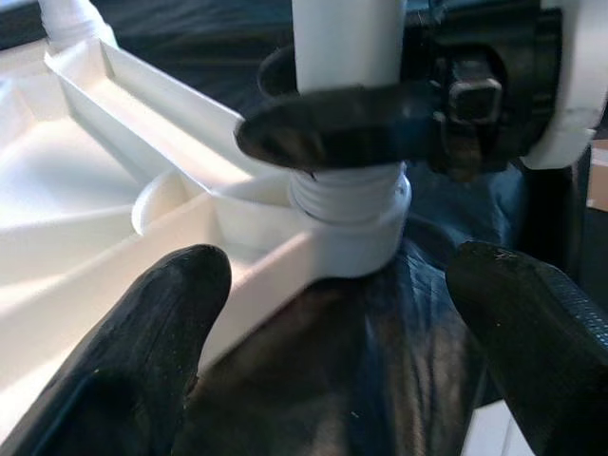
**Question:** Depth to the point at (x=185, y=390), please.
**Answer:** 0.076 metres

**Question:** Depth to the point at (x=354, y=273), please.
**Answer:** 0.177 metres

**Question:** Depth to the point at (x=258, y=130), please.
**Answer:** 0.117 metres

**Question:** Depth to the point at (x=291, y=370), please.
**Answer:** 0.155 metres

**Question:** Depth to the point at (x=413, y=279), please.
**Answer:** 0.179 metres

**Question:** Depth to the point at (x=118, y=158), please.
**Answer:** 0.240 metres

